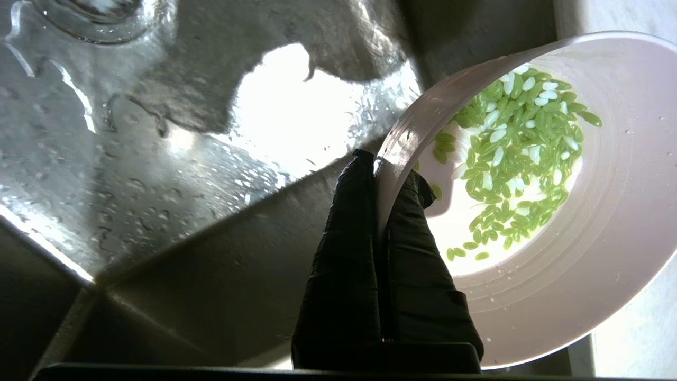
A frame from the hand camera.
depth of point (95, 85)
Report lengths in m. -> 0.326 meters.
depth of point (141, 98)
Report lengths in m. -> 0.340 meters.
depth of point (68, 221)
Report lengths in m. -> 0.387 meters.
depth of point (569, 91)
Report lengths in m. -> 0.136 meters.
